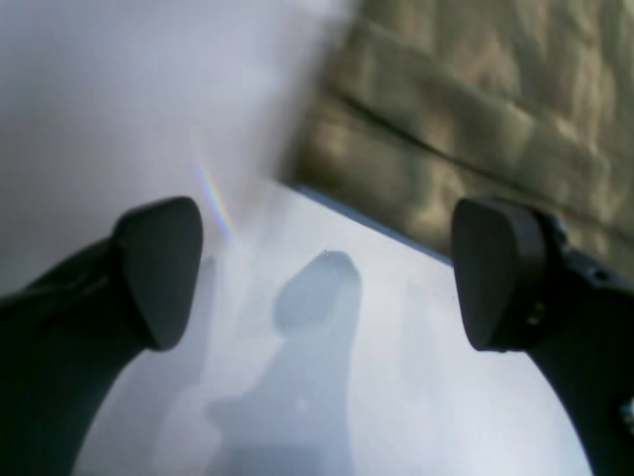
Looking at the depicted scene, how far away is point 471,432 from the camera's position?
15.3cm

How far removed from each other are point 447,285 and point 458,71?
0.11m

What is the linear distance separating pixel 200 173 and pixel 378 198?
7.7 cm

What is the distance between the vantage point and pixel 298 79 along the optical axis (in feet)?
0.54

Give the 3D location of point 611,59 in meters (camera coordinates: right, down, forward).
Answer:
(0.197, -0.120, 0.230)

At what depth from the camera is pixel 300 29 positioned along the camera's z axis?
0.552 feet

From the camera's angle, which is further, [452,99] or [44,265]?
[452,99]

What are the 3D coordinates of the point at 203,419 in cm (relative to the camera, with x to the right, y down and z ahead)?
(-4.2, 6.7, 13.4)

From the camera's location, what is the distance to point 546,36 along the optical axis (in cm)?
21.7

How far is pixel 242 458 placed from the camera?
5.28 inches

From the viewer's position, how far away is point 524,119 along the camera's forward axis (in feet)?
0.65

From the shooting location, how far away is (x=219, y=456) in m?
0.13

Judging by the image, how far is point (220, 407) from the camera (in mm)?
136

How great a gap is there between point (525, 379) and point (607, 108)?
184 millimetres

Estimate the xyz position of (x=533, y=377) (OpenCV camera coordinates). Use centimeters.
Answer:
(10.3, 6.6, 16.4)

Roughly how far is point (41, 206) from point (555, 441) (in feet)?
0.79

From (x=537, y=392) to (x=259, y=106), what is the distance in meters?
0.18

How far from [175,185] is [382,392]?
0.12 metres

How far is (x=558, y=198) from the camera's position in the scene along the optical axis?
0.20 metres

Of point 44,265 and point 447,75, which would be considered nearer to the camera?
point 44,265
